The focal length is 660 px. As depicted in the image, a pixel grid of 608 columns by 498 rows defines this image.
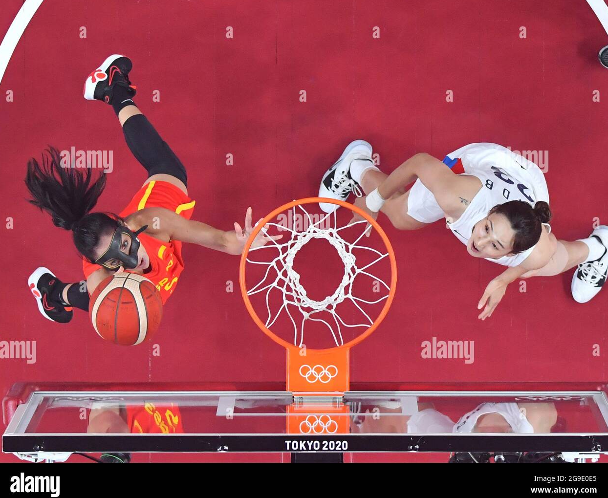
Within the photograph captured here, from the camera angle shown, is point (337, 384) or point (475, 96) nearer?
point (337, 384)

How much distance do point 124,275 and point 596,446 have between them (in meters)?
2.70

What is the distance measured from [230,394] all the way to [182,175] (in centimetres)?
164

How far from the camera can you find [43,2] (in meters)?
4.82

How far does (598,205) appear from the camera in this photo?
191 inches

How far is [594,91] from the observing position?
15.8 feet

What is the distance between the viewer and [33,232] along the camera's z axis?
15.9 ft

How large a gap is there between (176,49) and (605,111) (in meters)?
3.18

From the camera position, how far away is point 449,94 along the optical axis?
15.8 feet

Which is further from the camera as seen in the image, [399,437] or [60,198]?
[60,198]

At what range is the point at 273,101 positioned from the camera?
15.9ft

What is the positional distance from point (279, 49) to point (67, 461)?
329cm

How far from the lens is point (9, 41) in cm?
483

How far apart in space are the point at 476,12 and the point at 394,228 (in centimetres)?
169

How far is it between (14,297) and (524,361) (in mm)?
3805

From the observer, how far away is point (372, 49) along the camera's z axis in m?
4.82

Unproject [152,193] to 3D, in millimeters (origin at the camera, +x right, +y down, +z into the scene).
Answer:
(-1001, -364, 4346)

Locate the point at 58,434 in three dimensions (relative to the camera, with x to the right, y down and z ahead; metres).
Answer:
(-1.24, 0.94, 3.33)

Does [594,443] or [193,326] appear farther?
[193,326]

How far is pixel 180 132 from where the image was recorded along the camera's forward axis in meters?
4.84
